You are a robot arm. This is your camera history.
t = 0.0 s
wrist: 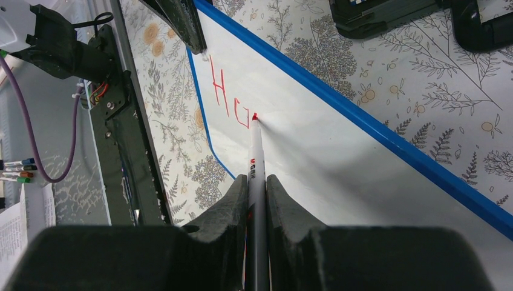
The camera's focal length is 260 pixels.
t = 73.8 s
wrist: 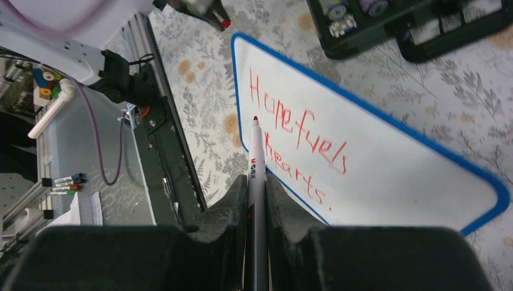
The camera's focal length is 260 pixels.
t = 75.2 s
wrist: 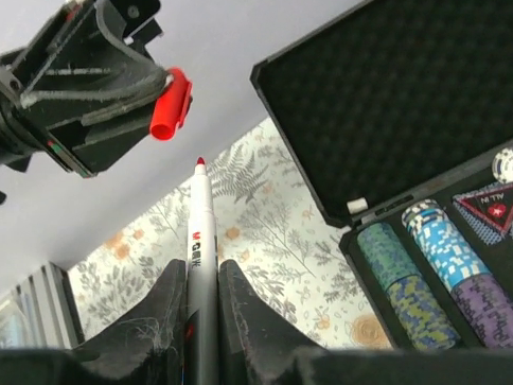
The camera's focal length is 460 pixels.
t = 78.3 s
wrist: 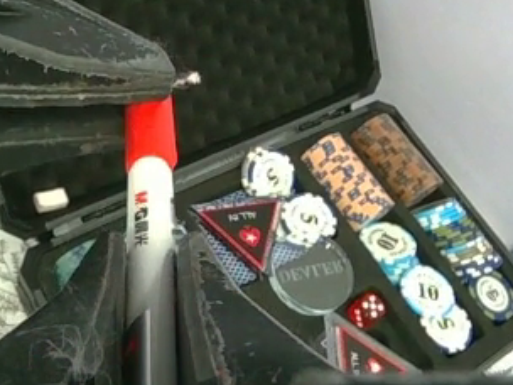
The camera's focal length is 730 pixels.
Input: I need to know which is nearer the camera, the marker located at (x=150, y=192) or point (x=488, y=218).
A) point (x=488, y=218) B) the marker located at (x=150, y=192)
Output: B
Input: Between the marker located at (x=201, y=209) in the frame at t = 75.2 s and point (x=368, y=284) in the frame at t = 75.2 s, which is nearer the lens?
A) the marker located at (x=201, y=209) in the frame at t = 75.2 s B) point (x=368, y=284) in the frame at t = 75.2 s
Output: A
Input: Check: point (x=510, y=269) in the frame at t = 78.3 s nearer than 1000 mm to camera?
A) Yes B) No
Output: A
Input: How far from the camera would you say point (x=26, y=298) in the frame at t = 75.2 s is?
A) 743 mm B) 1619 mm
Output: A
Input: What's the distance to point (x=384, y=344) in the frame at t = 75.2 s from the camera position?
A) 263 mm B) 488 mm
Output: B
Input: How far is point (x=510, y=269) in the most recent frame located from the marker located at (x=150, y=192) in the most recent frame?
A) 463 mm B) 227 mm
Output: A
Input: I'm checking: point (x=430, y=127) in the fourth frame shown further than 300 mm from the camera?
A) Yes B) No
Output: A
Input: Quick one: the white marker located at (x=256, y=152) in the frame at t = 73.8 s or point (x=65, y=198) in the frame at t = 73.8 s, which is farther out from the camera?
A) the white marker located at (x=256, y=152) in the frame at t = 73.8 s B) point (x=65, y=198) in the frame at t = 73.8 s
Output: B
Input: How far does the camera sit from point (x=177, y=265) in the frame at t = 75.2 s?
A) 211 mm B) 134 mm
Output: B
